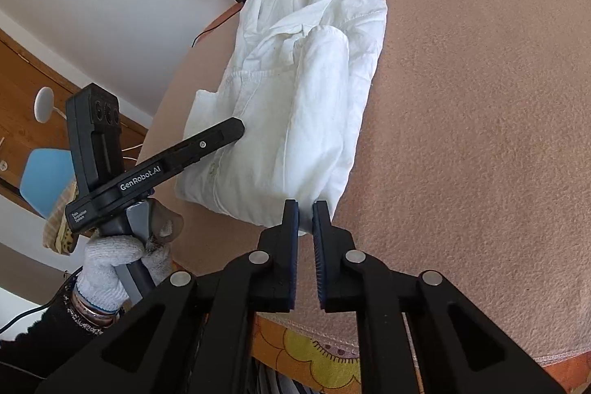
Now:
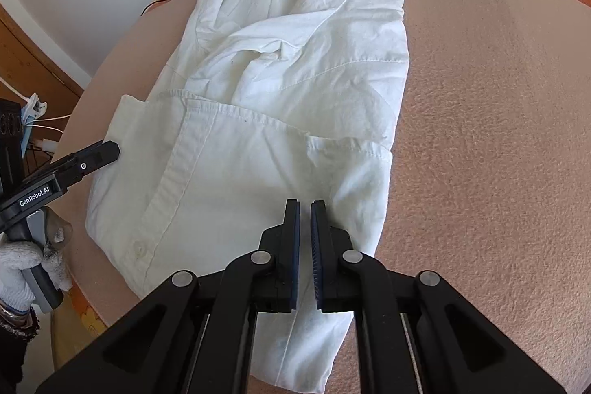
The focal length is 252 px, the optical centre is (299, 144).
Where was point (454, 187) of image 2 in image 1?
[431, 73]
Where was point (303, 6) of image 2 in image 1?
[313, 0]
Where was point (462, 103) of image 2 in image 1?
[431, 25]
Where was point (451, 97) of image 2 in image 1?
[422, 24]
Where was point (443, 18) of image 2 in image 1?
out of view
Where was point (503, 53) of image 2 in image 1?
out of view
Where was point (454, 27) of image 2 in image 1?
out of view
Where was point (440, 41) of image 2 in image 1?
out of view
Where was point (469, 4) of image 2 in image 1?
out of view
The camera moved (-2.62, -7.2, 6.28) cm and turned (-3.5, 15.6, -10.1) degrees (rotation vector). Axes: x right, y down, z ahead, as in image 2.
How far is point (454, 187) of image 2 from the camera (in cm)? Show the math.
Match in image 1: (431, 73)
Lens distortion: too large to triangulate
Depth ≈ 11.8 cm
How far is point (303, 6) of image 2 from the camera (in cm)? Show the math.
Match in image 1: (313, 0)
Lens distortion: too large to triangulate
Depth ≈ 18.9 cm
